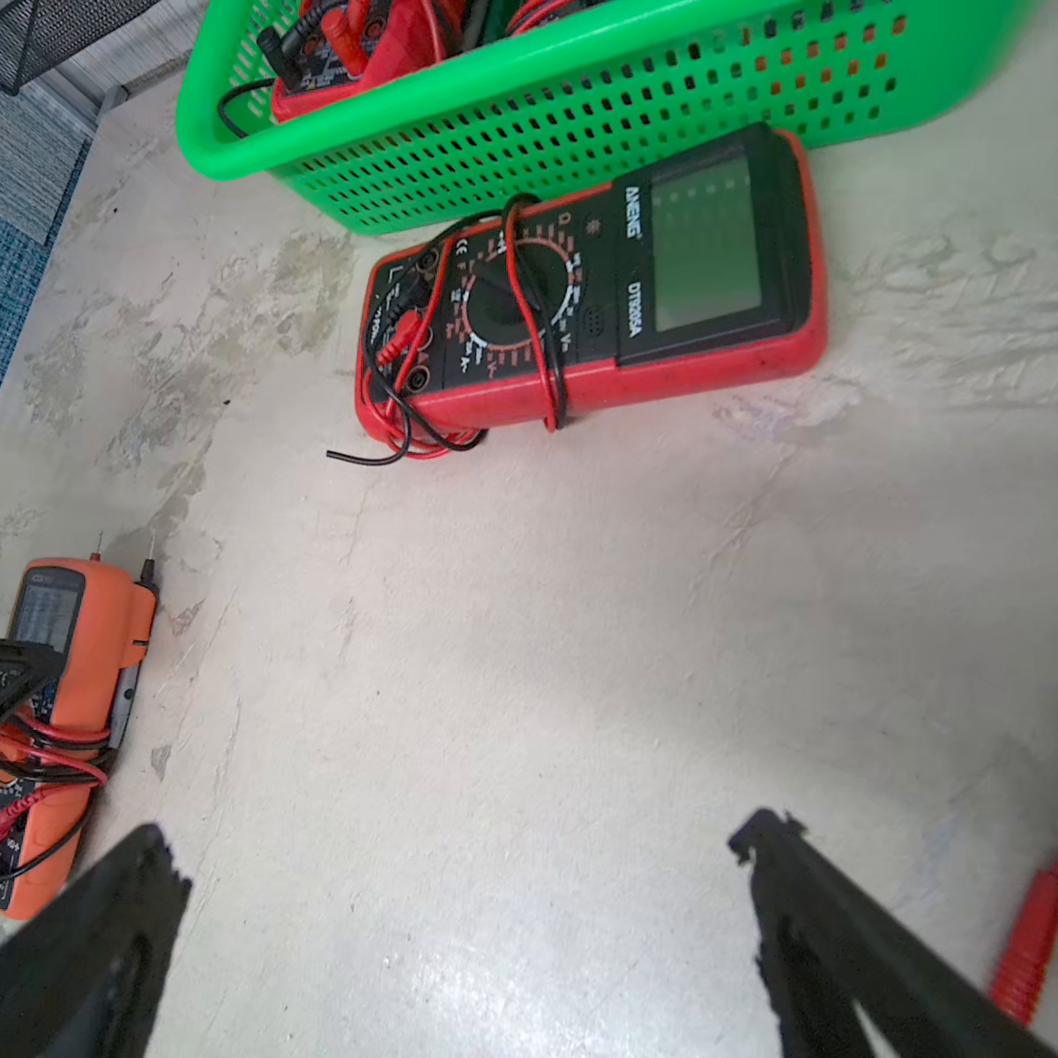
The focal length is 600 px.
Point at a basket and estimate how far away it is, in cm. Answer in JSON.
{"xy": [589, 97], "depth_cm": 21.6}
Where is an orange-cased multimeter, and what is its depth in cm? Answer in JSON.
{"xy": [84, 611], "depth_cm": 32.4}
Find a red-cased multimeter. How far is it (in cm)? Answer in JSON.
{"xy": [677, 273], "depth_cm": 21.3}
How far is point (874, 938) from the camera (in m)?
0.069
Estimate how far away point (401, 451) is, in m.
0.261
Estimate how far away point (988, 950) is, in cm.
15.5
